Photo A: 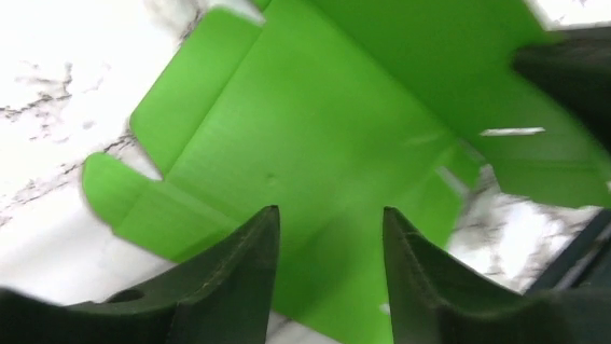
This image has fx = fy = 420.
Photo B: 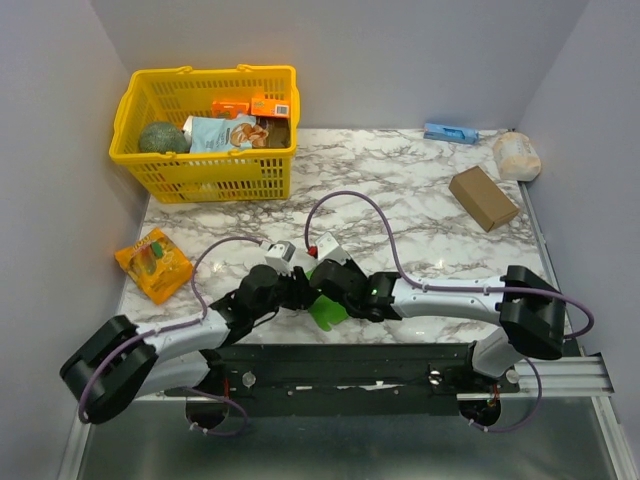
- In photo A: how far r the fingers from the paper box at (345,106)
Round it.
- 7 cm.
